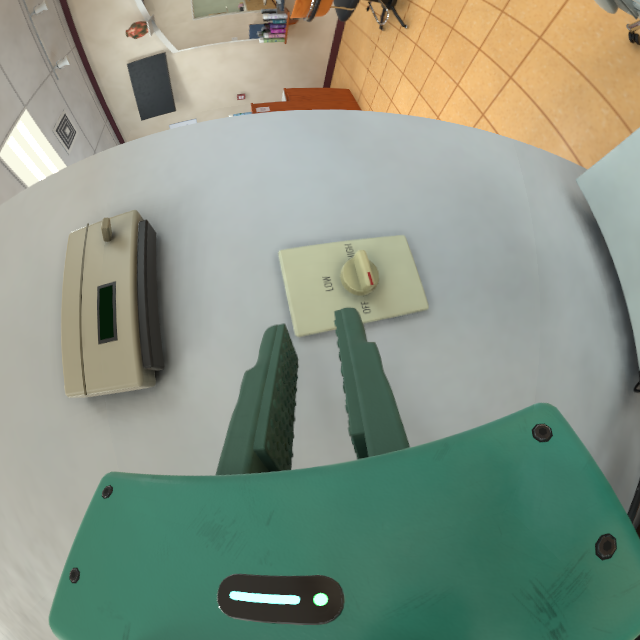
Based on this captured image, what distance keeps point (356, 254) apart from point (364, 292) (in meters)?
0.029

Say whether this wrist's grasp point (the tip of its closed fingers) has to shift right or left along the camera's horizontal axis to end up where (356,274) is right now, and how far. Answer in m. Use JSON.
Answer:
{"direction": "right", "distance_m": 0.030}

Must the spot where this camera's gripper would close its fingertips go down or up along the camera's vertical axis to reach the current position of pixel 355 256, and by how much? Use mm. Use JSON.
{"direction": "up", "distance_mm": 48}

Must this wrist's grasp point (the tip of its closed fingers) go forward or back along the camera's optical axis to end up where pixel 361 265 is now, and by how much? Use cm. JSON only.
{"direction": "forward", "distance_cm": 5.2}

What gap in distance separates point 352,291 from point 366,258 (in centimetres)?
2.8

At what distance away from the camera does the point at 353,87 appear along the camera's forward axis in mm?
2349

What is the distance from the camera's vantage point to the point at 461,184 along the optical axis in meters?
0.278

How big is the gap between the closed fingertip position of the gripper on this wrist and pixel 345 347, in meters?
0.049

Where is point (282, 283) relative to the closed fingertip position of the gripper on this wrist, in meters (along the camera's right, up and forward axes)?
(-0.027, 0.029, 0.071)

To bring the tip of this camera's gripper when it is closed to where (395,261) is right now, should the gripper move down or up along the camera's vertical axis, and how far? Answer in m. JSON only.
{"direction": "up", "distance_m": 0.051}

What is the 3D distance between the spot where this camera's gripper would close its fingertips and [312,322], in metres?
0.061

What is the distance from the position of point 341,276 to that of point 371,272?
0.025 meters

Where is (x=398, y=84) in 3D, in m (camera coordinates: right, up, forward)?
(0.641, 1.924, 1.657)

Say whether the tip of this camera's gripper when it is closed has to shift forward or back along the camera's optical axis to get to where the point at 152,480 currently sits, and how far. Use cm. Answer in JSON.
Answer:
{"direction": "back", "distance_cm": 9.8}

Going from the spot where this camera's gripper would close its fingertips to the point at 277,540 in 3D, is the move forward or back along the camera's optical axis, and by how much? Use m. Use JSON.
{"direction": "back", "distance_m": 0.112}

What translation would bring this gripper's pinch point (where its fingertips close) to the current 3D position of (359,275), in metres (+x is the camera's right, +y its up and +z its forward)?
(0.032, 0.034, 0.058)

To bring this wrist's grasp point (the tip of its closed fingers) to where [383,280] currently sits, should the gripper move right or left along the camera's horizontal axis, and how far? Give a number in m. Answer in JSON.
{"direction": "right", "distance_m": 0.054}

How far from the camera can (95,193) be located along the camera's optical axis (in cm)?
21.0

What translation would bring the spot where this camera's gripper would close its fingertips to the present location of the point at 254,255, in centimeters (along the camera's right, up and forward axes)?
(-5.1, 5.3, 7.3)

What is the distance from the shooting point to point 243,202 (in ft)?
0.750
